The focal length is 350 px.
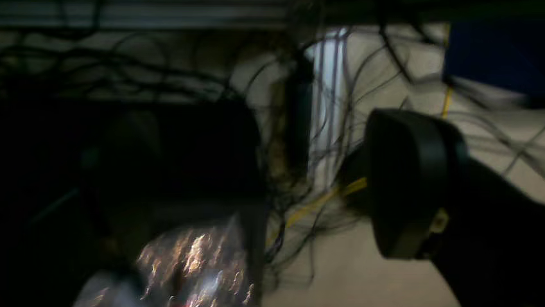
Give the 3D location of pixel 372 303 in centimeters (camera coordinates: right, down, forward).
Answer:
(31.5, 47.1, 109.4)

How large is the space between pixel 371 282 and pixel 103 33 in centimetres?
98.6

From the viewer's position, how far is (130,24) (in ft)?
2.271

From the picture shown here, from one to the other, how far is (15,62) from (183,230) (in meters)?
0.644

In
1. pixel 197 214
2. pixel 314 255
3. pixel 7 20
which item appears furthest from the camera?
pixel 314 255

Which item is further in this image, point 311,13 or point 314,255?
point 314,255

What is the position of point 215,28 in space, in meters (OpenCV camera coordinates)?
(-0.118, -0.258, 0.721)

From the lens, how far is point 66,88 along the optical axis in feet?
2.454

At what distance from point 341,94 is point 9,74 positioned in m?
0.725

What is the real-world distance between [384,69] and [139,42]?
582 millimetres

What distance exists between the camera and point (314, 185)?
0.876m

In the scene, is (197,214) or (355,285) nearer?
(197,214)

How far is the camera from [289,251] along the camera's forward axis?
100.3cm

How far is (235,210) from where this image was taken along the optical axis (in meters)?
0.342

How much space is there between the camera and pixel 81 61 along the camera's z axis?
2.420ft

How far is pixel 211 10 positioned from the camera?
0.714 metres

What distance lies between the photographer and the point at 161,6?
27.46 inches

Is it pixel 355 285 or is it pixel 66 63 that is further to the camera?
pixel 355 285

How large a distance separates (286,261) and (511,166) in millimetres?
723

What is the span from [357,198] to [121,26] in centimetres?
71.2

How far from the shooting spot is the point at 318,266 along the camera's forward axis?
1.031m

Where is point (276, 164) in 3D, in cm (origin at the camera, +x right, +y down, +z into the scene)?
(1.1, 2.6, 86.8)

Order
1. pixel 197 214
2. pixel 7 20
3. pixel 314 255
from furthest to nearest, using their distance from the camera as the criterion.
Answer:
pixel 314 255, pixel 7 20, pixel 197 214
